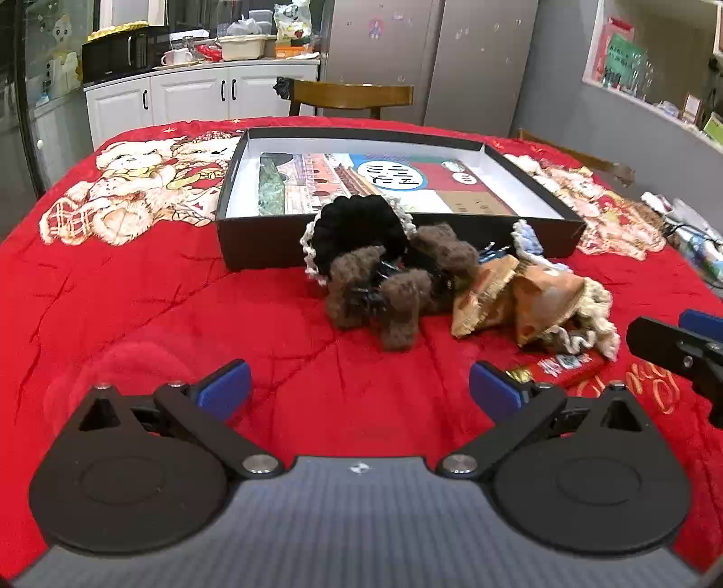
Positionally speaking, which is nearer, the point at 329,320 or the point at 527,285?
the point at 527,285

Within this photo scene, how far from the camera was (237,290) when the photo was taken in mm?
213

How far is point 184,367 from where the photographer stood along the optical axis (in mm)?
162

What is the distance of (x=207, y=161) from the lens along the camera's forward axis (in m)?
0.374

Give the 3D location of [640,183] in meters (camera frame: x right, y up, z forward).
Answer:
(0.982, 0.355, 0.848)

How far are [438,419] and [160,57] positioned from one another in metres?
2.139

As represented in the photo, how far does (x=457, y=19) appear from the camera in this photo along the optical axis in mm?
1078

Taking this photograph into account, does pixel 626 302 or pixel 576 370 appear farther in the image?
pixel 626 302

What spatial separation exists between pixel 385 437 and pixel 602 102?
146.0 centimetres

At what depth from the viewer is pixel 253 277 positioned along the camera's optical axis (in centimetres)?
22.5

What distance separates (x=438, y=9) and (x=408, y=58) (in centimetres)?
28.1

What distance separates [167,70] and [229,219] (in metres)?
1.783

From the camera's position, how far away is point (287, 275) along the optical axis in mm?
230

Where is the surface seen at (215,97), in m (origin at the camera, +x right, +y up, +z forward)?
(-0.762, 0.978, 1.448)

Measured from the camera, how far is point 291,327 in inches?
7.71

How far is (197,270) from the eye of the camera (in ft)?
0.732

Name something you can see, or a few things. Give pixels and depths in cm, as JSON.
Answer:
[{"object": "brown fuzzy scrunchie", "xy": [389, 290], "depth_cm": 17.4}, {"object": "tan paper bag", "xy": [519, 293], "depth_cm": 18.6}, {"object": "shallow black box", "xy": [279, 245], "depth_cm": 22.2}, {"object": "wooden chair", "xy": [352, 97], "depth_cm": 100.0}, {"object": "cream scrunchie", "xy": [587, 325], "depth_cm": 19.0}, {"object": "black scrunchie", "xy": [357, 226], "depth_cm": 20.5}]

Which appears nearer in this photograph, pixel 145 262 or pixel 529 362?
pixel 529 362
